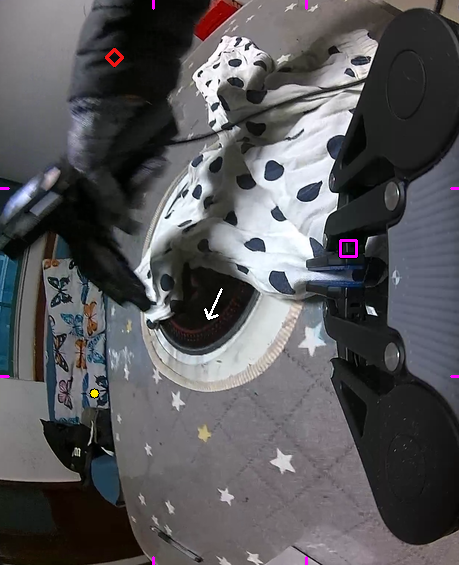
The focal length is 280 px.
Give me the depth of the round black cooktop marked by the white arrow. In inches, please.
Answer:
approximately 11.8 in
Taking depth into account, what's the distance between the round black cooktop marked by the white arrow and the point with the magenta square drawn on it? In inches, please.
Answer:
approximately 8.7 in
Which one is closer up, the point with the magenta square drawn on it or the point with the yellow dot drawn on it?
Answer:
the point with the magenta square drawn on it
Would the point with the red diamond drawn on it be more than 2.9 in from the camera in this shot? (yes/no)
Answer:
yes
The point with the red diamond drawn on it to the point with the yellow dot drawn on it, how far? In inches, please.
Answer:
approximately 68.3 in
